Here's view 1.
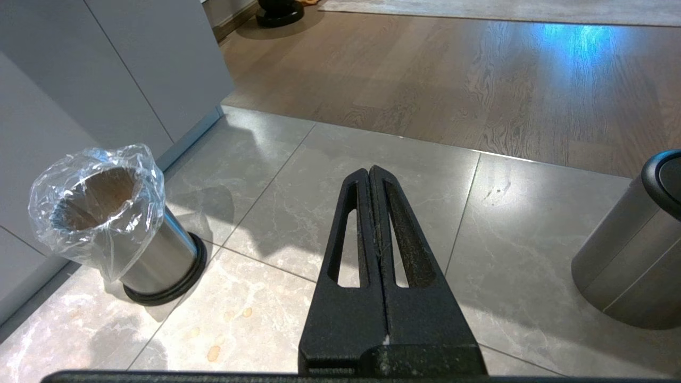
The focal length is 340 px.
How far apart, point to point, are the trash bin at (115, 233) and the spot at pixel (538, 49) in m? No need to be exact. About 1.6 m
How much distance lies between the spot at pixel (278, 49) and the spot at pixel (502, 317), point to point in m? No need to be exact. About 1.5 m
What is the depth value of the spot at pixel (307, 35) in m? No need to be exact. About 1.7 m
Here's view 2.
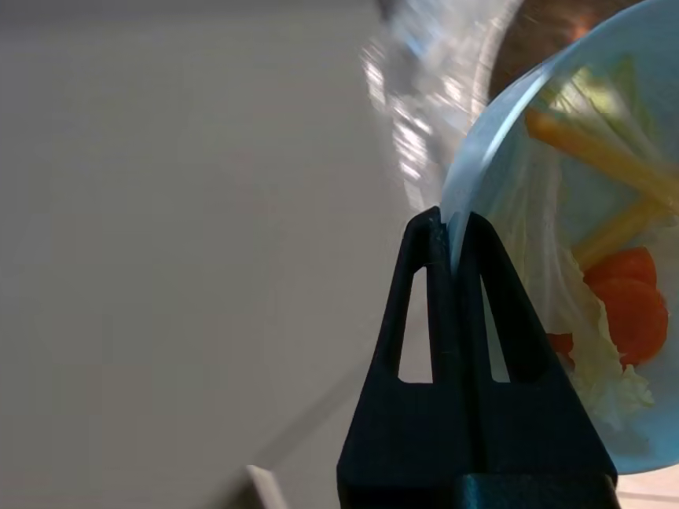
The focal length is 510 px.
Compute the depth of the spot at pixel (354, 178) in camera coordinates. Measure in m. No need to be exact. About 0.4 m
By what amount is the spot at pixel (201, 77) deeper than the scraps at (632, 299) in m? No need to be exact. About 0.2 m
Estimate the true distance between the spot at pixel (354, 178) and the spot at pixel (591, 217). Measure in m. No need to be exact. About 0.3 m
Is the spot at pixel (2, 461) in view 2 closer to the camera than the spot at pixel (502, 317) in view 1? Yes
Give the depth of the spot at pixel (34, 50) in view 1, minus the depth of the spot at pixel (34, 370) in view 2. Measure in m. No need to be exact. 0.5 m
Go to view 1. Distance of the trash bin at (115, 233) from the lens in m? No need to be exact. About 0.7 m
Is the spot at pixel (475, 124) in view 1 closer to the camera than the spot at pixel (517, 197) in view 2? No
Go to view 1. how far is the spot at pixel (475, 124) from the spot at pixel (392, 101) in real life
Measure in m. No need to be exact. About 0.3 m
